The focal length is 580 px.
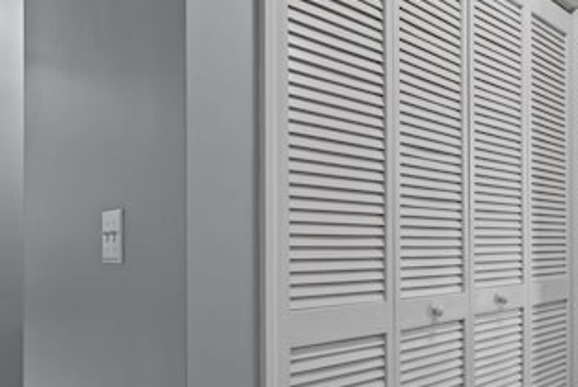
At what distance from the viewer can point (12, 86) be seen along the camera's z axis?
3.13 meters

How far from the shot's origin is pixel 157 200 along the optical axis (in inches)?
47.9

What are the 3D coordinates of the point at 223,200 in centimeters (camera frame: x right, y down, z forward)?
(-13, 2, 118)

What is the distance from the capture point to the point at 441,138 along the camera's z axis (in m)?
1.73

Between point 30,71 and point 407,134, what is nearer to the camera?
point 407,134

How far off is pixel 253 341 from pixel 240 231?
9.2 inches

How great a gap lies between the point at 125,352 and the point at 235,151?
1.72 ft

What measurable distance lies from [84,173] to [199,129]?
1.81 feet

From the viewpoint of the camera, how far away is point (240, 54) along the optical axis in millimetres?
1236

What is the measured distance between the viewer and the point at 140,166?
1284mm

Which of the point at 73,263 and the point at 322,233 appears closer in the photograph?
the point at 322,233

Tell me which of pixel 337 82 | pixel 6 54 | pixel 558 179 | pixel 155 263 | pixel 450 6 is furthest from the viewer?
pixel 6 54

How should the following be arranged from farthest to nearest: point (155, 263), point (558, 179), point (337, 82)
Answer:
1. point (558, 179)
2. point (337, 82)
3. point (155, 263)

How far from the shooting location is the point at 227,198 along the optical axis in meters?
1.19

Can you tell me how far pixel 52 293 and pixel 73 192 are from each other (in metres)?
0.34

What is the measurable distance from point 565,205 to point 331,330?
144 centimetres

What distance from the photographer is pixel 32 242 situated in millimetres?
1948

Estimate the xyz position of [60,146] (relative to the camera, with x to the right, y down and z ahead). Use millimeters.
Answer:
(-649, -130, 1734)

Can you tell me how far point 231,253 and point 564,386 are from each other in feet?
5.74

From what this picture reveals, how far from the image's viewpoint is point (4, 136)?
3.08 m

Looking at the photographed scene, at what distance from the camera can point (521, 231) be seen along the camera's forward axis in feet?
6.74

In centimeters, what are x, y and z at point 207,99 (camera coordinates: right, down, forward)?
(-16, -18, 117)

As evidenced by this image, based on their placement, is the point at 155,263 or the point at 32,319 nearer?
the point at 155,263
